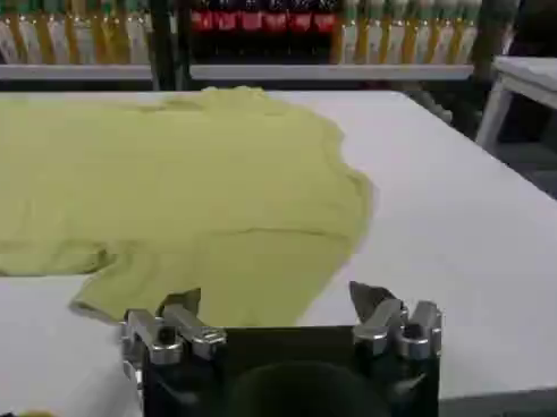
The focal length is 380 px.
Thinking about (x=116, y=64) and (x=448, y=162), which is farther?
(x=116, y=64)

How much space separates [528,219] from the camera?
368 mm

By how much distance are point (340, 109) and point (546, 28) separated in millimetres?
1967

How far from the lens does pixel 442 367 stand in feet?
0.73

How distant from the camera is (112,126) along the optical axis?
1.718 ft

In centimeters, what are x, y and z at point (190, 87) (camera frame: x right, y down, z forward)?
(-26.9, -36.5, 113.7)

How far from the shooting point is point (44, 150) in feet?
1.49

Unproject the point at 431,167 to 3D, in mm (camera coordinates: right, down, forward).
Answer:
(184, -49, 456)

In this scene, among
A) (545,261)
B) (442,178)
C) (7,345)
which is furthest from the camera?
(442,178)

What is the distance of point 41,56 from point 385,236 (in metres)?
1.17

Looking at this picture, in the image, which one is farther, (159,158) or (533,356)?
(159,158)

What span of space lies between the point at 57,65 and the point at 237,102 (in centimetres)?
77.4

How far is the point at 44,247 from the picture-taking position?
296mm

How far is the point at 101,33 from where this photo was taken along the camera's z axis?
107.1 cm

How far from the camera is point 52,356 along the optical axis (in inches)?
8.48

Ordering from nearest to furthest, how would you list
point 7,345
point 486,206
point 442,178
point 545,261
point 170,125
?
point 7,345
point 545,261
point 486,206
point 442,178
point 170,125

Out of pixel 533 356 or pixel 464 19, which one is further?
pixel 464 19

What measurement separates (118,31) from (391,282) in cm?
111.5

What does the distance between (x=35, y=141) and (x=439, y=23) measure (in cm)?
114.8

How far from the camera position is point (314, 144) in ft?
1.62

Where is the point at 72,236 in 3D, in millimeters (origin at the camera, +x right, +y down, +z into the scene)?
(-175, 24, 311)

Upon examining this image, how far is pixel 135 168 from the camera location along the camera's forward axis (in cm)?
41.9

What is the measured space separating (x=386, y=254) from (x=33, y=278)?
0.897 ft
